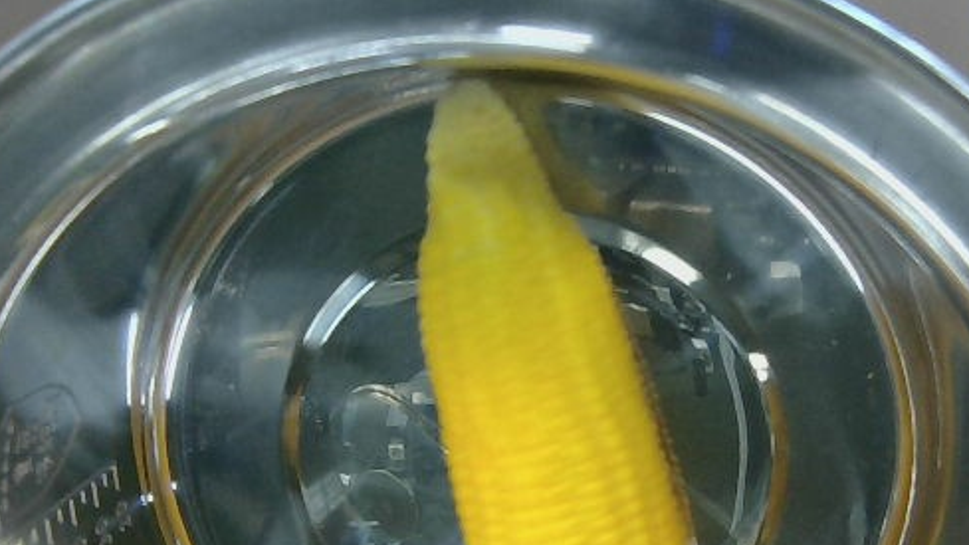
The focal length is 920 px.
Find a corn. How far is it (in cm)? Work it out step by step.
Pixel: (561, 466)
Edges: (455, 489), (662, 443)
Span in pixels = sqrt((662 - 455)^2 + (489 - 443)^2) = 212 px
Actual span ≈ 4.5 cm
Depth = focal length * actual span / span in pixels = 920 * 4.5 / 212 = 19.5 cm
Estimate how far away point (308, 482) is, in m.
0.253
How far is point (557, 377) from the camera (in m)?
0.184
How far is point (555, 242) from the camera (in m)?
0.184
